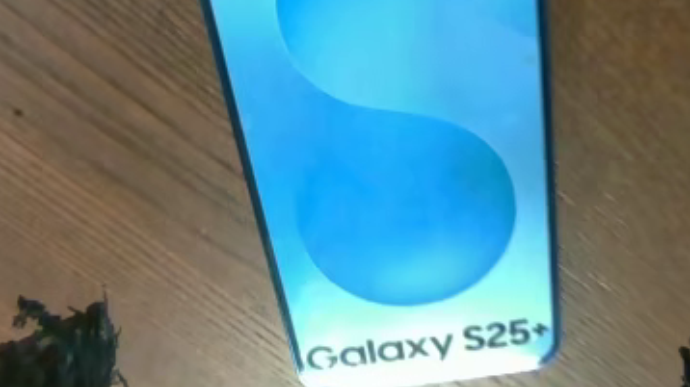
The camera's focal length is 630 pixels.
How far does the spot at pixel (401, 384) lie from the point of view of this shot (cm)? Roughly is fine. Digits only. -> 18
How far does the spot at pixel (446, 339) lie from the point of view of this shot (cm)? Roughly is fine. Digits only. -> 18
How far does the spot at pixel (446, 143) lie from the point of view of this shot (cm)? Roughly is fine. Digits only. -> 15
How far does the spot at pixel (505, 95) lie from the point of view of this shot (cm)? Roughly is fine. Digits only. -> 14
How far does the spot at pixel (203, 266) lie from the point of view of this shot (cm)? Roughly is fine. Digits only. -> 18
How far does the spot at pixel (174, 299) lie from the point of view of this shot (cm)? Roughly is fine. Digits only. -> 18
